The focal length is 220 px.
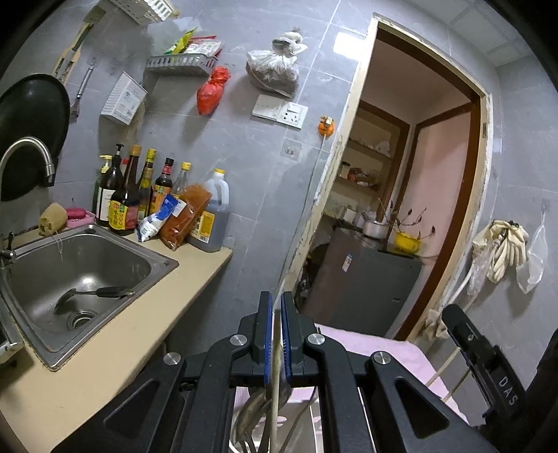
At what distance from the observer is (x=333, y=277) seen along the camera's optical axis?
4.392 ft

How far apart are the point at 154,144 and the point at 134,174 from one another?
0.755 ft

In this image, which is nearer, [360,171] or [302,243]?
[302,243]

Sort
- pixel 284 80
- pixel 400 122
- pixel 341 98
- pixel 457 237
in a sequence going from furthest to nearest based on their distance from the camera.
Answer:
pixel 400 122
pixel 457 237
pixel 341 98
pixel 284 80

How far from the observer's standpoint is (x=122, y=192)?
490mm

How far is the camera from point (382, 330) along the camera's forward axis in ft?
4.073

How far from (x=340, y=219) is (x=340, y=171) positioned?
453mm

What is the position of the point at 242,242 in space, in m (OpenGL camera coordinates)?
(-0.114, 0.003, -0.731)

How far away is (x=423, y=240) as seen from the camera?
3.985 feet

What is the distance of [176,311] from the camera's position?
0.350 metres

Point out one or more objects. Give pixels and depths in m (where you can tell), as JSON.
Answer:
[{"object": "open doorway", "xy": [401, 209], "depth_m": 1.624}, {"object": "steel sink", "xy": [87, 265]}, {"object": "black ladle", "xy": [108, 291], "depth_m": 0.312}, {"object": "thin pale chopstick", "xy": [276, 394]}, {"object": "wok", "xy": [31, 132]}, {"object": "beige counter", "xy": [115, 352], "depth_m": 0.205}]

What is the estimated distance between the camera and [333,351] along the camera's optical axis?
0.071m

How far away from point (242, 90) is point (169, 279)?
643mm

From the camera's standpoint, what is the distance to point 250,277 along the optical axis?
2.499 ft

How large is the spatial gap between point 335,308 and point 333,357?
1225 mm

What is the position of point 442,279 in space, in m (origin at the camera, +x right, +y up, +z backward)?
(0.777, -0.173, -0.768)

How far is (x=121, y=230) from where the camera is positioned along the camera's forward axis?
1.687ft

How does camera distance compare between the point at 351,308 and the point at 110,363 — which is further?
the point at 351,308
